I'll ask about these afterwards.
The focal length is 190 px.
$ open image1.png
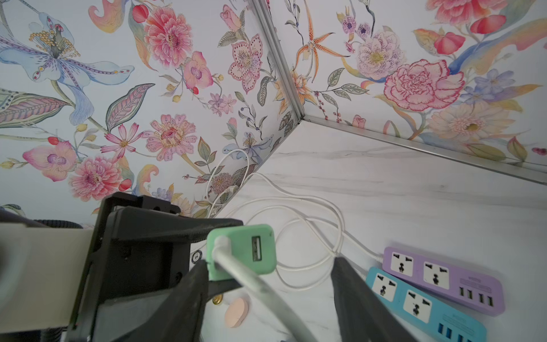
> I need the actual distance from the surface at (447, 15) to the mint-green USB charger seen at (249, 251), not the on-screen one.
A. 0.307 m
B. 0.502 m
B.
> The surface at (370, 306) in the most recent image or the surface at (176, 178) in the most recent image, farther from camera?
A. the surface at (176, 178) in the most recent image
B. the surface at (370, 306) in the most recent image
A.
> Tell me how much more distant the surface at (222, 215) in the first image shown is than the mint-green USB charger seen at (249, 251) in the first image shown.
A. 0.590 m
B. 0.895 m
A.
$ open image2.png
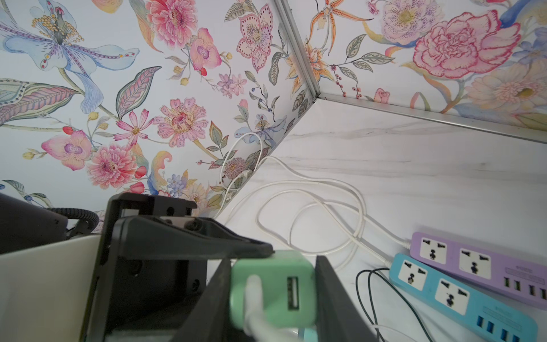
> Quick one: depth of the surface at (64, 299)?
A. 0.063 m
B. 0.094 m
B.
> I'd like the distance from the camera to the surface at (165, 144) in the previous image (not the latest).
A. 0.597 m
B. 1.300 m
A.
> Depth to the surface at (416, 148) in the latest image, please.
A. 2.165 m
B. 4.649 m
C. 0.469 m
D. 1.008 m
C.
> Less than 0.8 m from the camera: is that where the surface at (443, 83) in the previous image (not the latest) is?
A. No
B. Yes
B.
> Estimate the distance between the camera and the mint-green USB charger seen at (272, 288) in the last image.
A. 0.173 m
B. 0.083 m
B.
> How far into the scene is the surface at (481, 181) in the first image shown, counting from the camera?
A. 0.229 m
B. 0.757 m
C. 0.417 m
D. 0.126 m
C.
